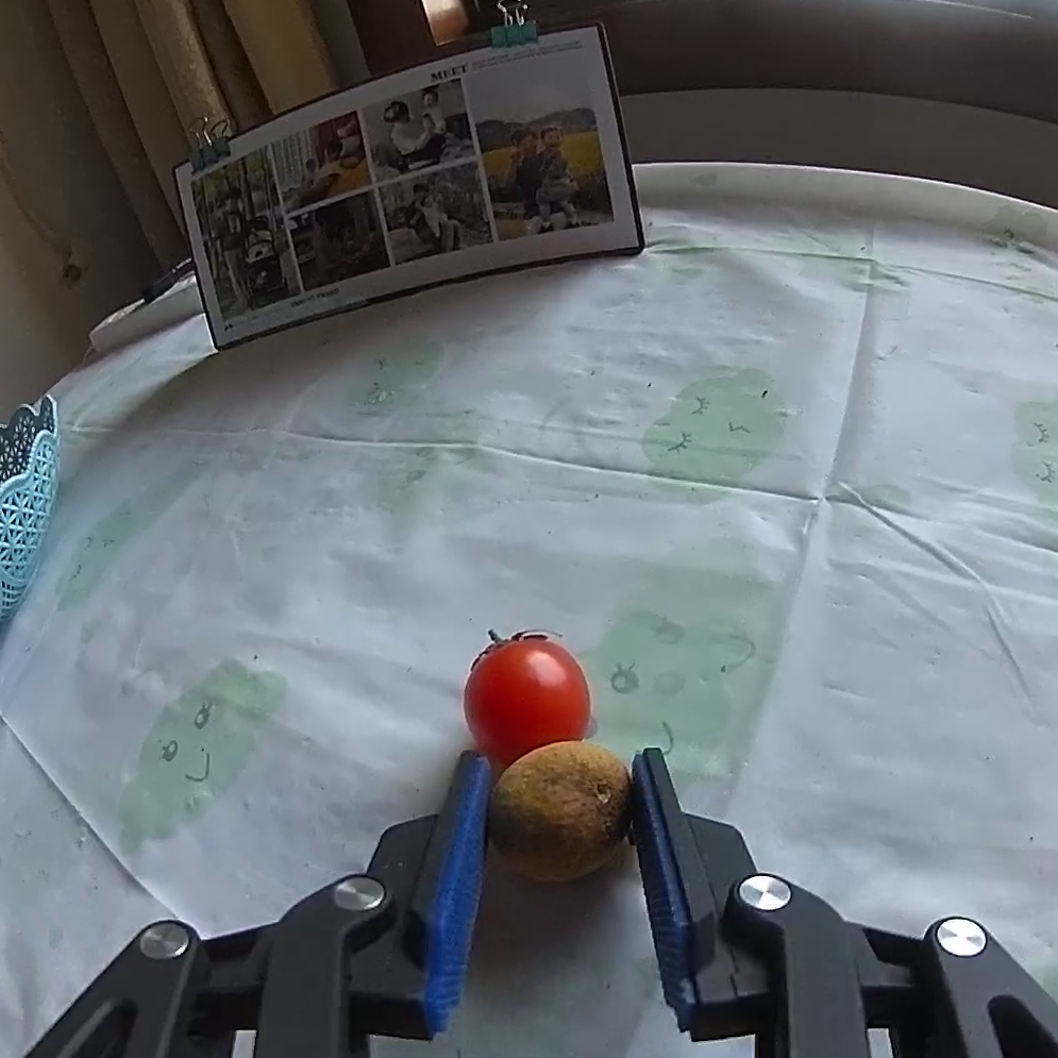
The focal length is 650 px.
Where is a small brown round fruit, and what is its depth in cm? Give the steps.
Position in the image: (558, 811)
Edges: (559, 742), (559, 882)
Span in the image = 882 - 742 = 140 px
Real span ≈ 2.6 cm
Distance = focal length × real span / span in the image = 650 × 2.6 / 140 = 12.1 cm
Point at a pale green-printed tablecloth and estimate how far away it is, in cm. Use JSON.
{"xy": [938, 561], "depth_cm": 15.1}
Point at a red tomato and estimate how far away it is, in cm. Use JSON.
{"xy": [526, 697], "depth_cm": 12.9}
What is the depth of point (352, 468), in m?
0.235
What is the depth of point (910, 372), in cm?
20.5
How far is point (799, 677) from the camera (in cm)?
14.0
